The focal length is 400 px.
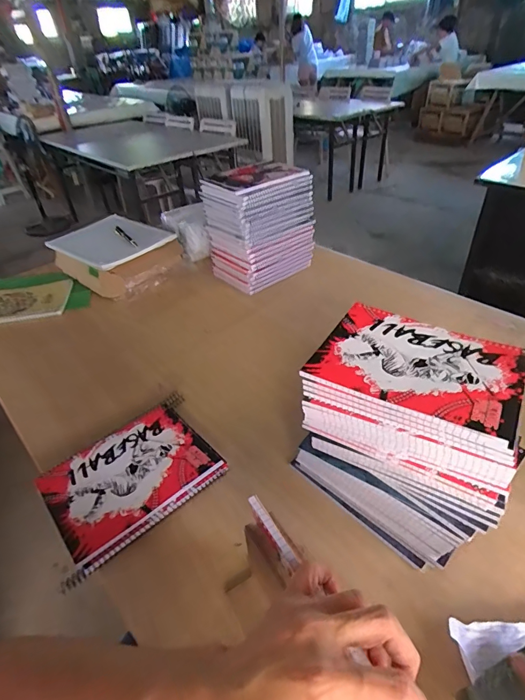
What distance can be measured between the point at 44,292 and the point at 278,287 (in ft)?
1.944

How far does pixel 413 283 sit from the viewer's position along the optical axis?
0.915m

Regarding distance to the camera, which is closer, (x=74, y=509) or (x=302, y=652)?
(x=302, y=652)

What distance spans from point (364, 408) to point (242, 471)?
23.5 cm

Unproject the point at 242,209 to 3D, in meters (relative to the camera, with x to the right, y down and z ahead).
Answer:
(-0.041, -0.295, 0.849)

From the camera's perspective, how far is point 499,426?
0.345 m

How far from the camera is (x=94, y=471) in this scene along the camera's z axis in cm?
53.9

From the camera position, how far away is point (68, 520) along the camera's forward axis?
48.4 centimetres

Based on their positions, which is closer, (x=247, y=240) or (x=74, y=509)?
(x=74, y=509)

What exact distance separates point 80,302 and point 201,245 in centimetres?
34.8

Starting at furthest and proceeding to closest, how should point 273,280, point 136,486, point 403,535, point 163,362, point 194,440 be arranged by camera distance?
point 273,280 → point 163,362 → point 194,440 → point 136,486 → point 403,535

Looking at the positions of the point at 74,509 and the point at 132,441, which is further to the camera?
the point at 132,441

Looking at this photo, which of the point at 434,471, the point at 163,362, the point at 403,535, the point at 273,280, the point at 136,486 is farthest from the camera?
the point at 273,280

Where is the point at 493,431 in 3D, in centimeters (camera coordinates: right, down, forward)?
(19.4, 6.8, 33.9)

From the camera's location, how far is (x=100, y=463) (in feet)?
1.804

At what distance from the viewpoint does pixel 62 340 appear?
892 millimetres

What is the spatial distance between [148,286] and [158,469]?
59.1 cm

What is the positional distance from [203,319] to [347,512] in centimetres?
52.2

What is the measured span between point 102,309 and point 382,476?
30.00 inches

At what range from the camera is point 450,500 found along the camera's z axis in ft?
1.320

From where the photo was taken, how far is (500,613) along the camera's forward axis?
0.404 meters

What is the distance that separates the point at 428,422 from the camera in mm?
365

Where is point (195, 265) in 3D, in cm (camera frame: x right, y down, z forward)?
(-18.2, -23.1, 110.4)
